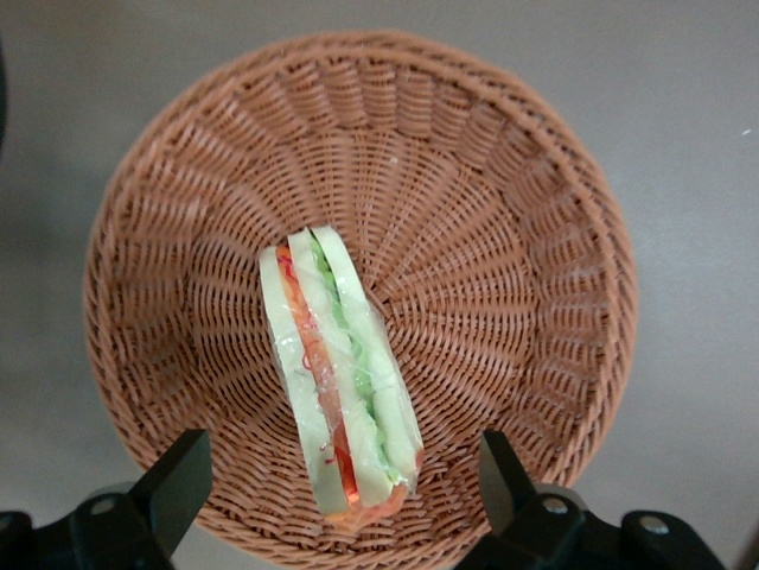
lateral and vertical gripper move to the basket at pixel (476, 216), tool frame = right: 6.8 centimeters / up: 7.7 centimeters
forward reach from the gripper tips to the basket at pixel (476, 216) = 12.0 centimeters
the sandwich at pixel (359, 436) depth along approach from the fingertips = 2.4 centimeters
